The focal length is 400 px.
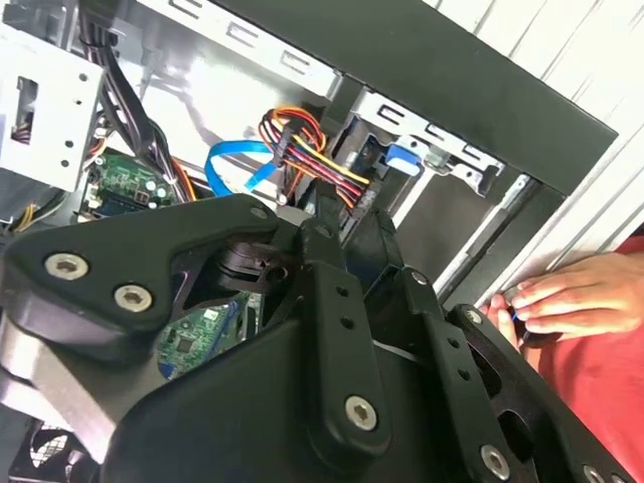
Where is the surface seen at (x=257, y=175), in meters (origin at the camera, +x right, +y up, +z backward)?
(-0.045, 0.046, -0.289)

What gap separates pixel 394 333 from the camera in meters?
0.11

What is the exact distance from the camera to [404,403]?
3.06 inches

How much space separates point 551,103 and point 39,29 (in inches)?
8.87

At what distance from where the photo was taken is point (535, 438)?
0.09 metres

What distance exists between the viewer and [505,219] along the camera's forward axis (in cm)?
21.0

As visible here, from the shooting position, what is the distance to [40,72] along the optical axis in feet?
0.52

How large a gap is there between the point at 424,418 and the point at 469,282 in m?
0.16

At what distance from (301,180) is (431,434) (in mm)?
229

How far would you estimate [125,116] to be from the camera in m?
0.21

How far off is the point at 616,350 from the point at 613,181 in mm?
331

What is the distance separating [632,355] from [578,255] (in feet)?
0.81

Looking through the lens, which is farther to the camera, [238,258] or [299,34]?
[299,34]

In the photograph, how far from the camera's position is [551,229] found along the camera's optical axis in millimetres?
434

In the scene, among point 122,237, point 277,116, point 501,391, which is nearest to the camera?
point 122,237

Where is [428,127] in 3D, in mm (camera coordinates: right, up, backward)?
(49, 51, -180)

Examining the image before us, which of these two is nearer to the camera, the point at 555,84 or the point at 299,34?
the point at 299,34

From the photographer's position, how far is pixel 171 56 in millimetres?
305

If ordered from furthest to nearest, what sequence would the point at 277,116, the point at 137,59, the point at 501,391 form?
1. the point at 137,59
2. the point at 277,116
3. the point at 501,391

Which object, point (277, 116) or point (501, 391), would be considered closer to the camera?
point (501, 391)

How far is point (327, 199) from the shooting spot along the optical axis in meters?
0.14

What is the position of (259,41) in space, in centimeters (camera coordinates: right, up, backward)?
(-2.4, 7.7, -15.4)

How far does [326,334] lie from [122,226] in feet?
0.15
